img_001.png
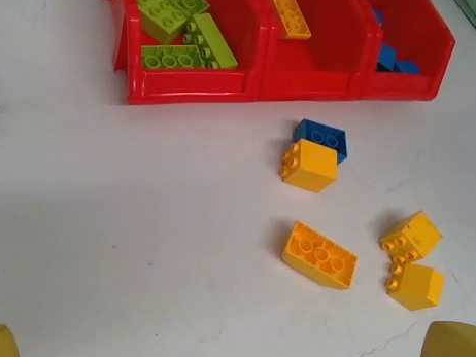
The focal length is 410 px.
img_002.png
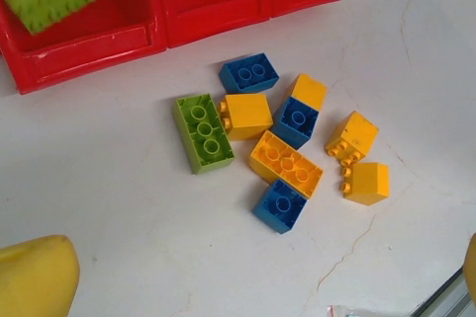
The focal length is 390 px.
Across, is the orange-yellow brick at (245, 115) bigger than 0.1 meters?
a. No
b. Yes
a
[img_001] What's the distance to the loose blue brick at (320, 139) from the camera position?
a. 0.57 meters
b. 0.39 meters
b
